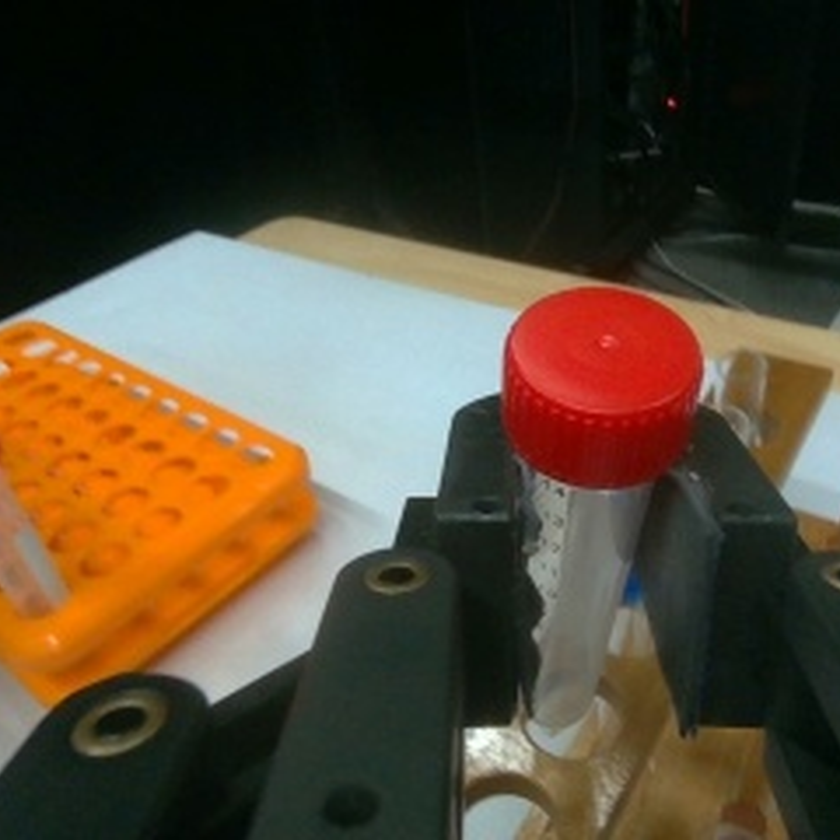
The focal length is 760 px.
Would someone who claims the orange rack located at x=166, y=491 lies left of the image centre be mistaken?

no

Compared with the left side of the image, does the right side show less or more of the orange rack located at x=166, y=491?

less

